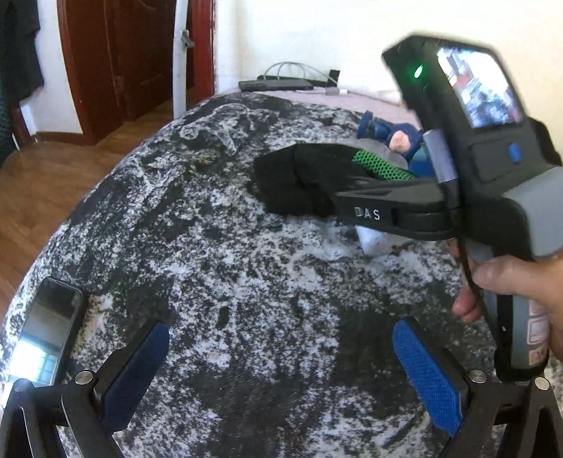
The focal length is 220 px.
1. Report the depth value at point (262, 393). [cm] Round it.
Looks like 14 centimetres.
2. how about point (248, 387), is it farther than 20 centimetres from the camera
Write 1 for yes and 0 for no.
0
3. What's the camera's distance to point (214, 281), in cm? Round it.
Depth: 20 centimetres.
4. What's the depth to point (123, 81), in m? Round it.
1.21 metres from the camera.
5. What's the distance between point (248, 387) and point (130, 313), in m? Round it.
About 0.11 metres apart.
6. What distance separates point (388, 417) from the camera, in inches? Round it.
5 inches from the camera.
